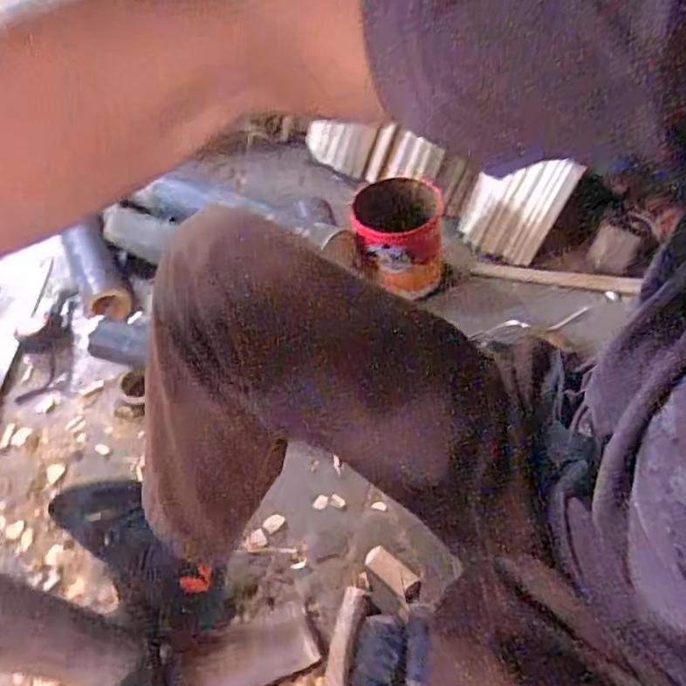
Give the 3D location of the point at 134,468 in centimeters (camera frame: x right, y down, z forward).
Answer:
(-30.3, 18.2, 87.9)

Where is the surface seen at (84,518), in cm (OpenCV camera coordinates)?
(-28.8, 19.6, 67.2)

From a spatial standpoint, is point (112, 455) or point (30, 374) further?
point (30, 374)

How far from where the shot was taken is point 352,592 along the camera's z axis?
72.2 cm

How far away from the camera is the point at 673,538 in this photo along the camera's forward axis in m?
0.27

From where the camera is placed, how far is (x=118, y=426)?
0.92m

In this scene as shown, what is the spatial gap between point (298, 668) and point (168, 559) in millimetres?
193

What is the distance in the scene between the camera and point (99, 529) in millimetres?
678

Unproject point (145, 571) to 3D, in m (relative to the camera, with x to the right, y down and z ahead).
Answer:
(-0.226, 0.261, 0.692)

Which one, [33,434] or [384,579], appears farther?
[33,434]

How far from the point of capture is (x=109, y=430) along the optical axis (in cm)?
92.1

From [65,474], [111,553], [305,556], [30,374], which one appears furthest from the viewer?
[30,374]

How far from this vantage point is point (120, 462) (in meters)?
0.91

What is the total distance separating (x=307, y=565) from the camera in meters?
0.76

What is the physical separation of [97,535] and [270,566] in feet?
0.70

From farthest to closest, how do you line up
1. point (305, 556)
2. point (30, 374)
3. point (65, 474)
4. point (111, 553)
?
point (30, 374)
point (65, 474)
point (305, 556)
point (111, 553)

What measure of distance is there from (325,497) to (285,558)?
0.310 feet

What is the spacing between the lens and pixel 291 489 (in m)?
0.82

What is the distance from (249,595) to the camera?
74.7cm

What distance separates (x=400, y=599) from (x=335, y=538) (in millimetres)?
117

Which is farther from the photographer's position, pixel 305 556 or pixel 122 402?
pixel 122 402

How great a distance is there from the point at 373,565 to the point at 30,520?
0.50m

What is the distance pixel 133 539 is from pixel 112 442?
265 millimetres
